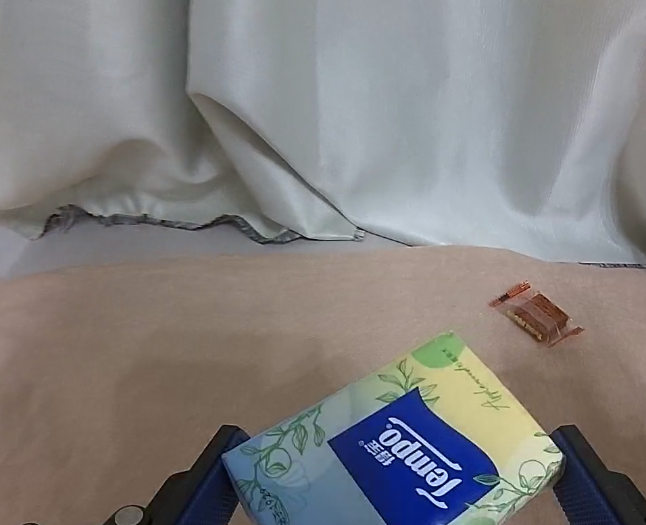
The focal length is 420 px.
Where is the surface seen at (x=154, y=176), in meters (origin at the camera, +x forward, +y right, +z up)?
(0.362, -0.159, 0.082)

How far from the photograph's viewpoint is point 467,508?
75 mm

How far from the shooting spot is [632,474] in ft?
0.560

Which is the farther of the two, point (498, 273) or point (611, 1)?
point (498, 273)

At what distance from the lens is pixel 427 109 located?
1.021ft

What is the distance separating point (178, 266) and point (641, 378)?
0.379m

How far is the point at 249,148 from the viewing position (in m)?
0.298

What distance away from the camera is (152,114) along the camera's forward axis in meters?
0.286

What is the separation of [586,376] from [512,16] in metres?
0.271

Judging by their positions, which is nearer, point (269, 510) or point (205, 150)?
point (269, 510)

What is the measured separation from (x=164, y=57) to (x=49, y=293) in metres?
0.228

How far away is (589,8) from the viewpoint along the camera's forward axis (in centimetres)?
20.8

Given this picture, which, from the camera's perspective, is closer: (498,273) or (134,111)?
(134,111)

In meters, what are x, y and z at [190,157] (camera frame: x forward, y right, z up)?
(0.341, -0.116, 0.092)

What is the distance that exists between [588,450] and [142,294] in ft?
1.056

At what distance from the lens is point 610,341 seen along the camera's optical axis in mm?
253

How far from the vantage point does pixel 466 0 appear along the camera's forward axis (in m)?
0.249
